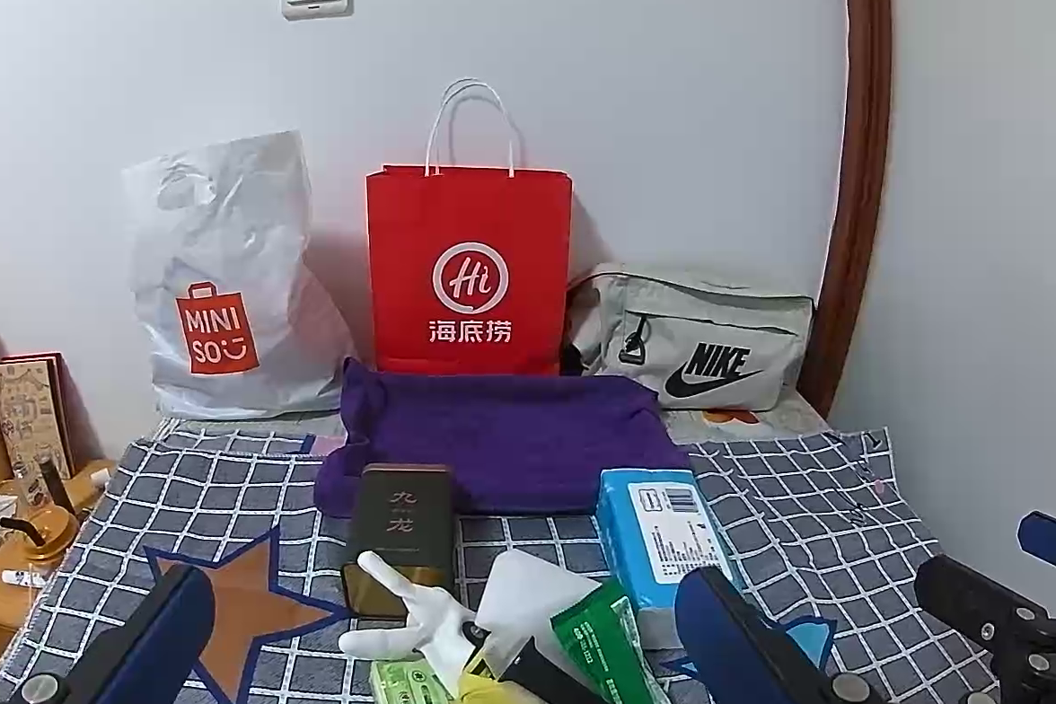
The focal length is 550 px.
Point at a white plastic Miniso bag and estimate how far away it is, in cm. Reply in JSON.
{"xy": [227, 293], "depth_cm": 52.1}
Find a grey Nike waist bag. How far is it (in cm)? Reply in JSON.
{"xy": [699, 347], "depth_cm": 63.5}
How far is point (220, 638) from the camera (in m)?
0.37
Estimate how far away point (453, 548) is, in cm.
39.0
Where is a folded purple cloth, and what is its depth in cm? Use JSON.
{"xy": [501, 436], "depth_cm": 61.2}
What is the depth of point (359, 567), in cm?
37.2
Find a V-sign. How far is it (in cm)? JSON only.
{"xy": [411, 620], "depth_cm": 35.3}
